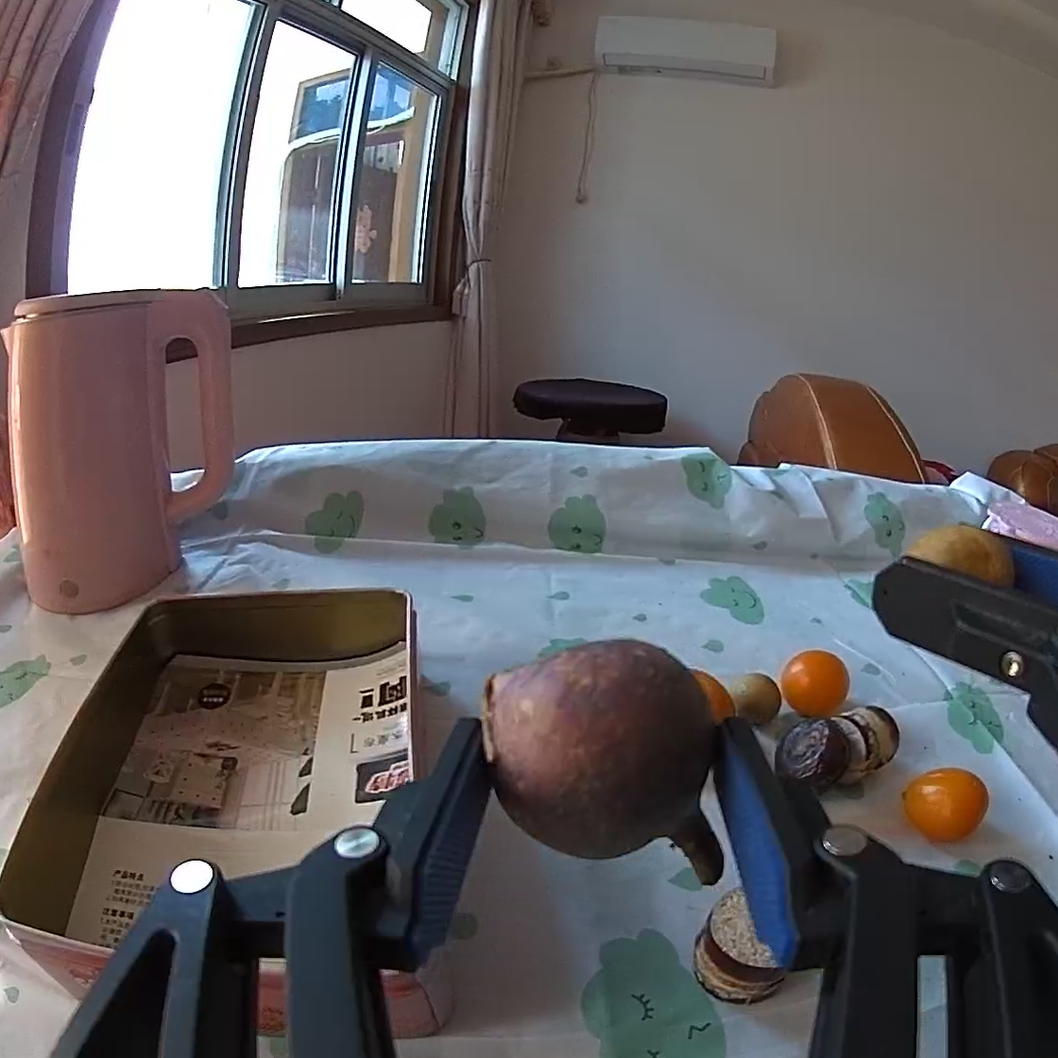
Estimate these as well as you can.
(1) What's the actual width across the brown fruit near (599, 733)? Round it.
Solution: 4 cm
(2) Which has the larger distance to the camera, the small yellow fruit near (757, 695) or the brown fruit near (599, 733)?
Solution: The small yellow fruit
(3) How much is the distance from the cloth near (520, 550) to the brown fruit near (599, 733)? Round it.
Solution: 33 cm
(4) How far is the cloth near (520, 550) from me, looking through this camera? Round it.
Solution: 42 cm
